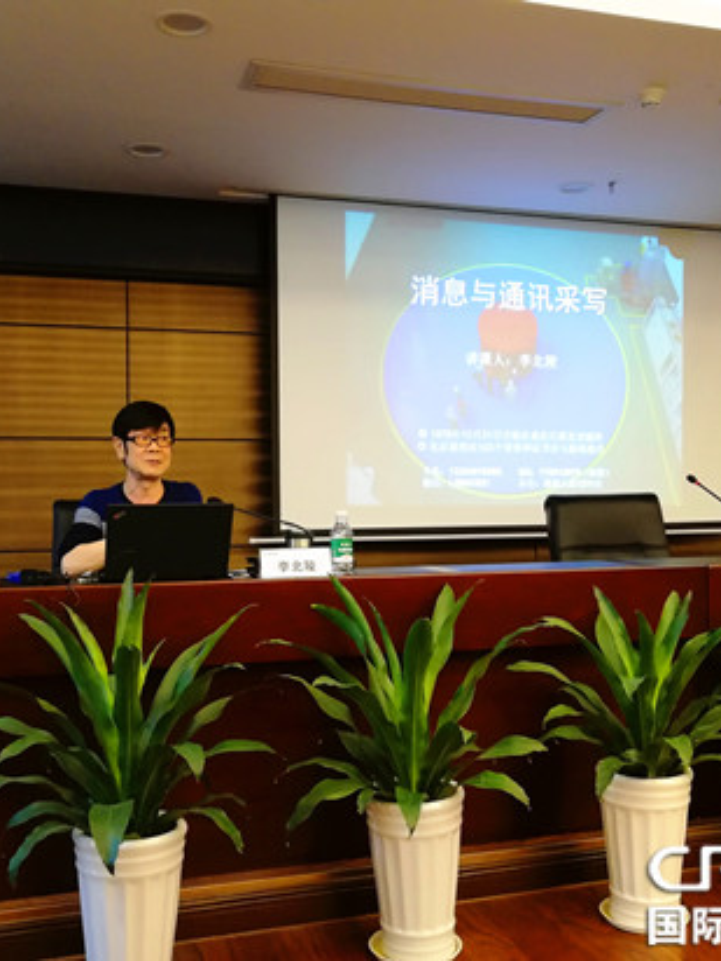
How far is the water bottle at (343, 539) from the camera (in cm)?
285.0
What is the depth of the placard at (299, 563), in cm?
277.6
